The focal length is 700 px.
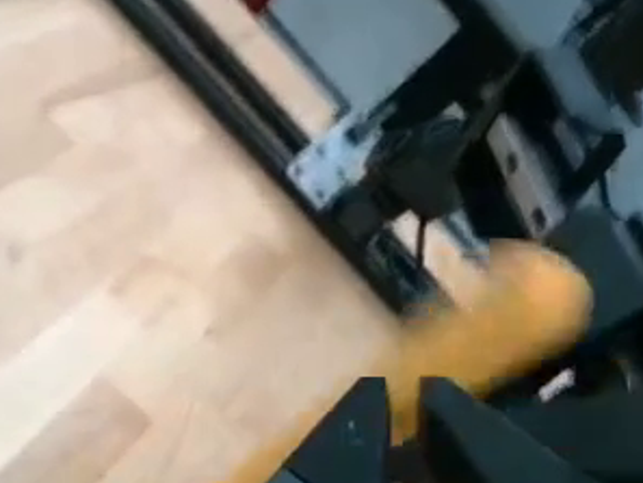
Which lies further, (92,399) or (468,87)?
(468,87)

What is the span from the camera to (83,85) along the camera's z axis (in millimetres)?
598

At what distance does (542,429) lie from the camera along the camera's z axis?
0.458 ft

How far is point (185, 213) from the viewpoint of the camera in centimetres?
59.5

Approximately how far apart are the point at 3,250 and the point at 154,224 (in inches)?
4.93

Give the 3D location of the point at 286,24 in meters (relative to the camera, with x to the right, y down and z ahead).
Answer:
(-0.115, -0.724, 2.415)

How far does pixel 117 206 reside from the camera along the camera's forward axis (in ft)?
1.82

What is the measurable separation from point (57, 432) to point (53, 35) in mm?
343

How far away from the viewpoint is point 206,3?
75.0 cm

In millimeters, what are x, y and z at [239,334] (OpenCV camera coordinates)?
(-66, 76, 564)

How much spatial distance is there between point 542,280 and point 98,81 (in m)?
0.54

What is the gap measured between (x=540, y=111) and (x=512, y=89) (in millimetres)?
10

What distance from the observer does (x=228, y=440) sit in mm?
505

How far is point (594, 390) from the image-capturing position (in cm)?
16.3

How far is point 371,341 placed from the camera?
26.20 inches

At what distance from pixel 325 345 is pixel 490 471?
55.6 centimetres

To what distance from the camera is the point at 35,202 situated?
0.51m

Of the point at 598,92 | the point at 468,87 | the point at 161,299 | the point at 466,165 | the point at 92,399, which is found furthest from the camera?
the point at 468,87

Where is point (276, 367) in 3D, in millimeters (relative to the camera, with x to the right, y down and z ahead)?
(-37, 103, 572)

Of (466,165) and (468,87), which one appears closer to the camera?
(466,165)

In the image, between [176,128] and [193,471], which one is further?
[176,128]

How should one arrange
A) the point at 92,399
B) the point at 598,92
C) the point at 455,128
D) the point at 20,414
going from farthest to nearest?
the point at 455,128 > the point at 92,399 > the point at 20,414 > the point at 598,92
